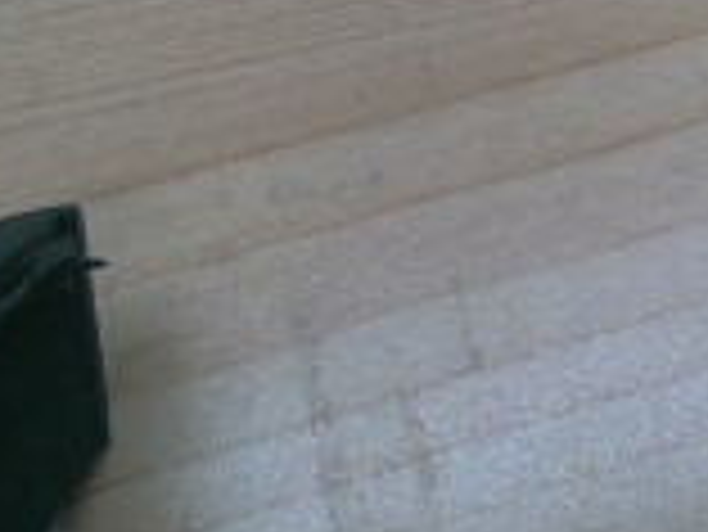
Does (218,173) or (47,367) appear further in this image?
(218,173)

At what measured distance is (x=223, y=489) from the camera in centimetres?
10.0

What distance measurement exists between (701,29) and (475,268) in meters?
0.041

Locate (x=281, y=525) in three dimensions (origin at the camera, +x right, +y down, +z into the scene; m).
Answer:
(-0.006, 0.025, 0.097)

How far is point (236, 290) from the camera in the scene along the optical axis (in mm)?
107

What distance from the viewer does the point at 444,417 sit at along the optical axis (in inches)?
3.91

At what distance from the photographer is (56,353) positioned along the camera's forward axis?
81mm

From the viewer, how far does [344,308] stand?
4.12 inches

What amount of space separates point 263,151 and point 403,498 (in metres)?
0.042

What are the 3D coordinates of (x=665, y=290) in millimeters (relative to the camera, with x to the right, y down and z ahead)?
(33, 3, 101)

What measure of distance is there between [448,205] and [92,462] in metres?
0.044

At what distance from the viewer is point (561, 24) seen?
4.48 inches

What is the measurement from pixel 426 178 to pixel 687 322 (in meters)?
0.032

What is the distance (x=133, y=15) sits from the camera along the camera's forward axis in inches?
4.80

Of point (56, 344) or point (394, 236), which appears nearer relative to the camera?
point (56, 344)

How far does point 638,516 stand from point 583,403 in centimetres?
1.2

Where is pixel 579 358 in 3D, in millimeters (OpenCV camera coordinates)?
(23, 9, 99)

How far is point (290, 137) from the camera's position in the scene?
0.371 feet

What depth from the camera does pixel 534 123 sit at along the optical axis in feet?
0.359

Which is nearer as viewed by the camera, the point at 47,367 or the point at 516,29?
the point at 47,367
